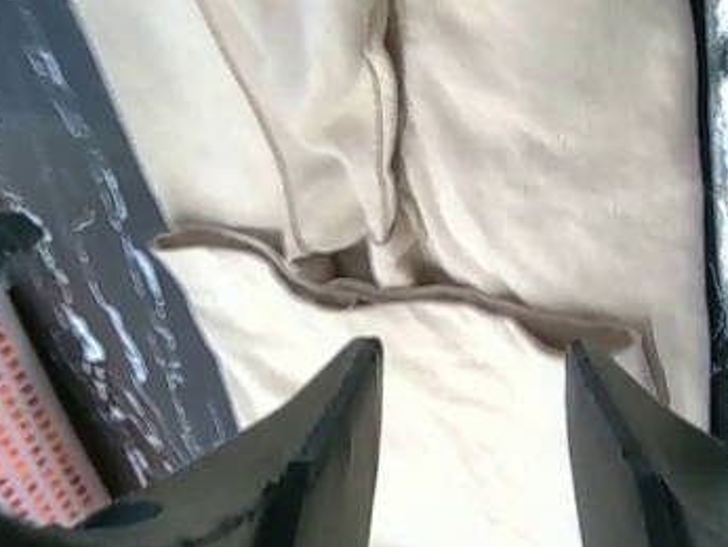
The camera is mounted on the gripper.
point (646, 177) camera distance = 0.183 metres.
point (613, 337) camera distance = 0.201 metres.
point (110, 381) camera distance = 0.528 metres.
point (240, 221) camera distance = 0.312 metres.
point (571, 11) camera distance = 0.175 metres.
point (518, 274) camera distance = 0.223 metres.
